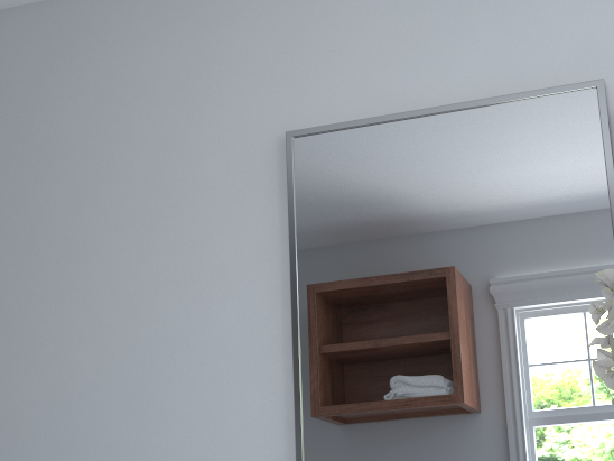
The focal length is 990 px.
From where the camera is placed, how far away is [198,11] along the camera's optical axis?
7.98 feet

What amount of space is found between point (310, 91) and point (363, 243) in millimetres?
398

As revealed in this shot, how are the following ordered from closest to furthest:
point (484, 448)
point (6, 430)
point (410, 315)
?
1. point (484, 448)
2. point (410, 315)
3. point (6, 430)

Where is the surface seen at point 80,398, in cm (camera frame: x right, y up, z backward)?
(-50, -38, -225)

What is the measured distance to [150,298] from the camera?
2.26m

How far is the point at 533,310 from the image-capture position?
1921mm

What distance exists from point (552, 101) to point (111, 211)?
3.39 ft

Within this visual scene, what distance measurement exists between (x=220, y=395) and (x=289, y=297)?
26 cm

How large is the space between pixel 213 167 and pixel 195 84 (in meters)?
0.22

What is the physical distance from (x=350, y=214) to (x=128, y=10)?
0.82 meters

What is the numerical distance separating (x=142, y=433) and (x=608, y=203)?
1100 millimetres

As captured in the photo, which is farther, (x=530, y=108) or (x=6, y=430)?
(x=6, y=430)

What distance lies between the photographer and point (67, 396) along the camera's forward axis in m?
2.26

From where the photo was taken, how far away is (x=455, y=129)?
2087 mm

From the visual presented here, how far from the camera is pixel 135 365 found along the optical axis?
7.30ft

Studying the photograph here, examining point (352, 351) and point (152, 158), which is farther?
point (152, 158)

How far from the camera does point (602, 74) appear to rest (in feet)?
6.68

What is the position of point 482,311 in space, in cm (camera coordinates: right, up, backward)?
(35, -16, -196)

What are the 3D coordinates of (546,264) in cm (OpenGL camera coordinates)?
(47, -7, -194)

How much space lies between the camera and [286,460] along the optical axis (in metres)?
2.04

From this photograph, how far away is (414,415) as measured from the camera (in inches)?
76.6

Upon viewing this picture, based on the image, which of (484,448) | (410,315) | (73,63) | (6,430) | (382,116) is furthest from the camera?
(73,63)

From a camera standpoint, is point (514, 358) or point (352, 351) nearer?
point (514, 358)
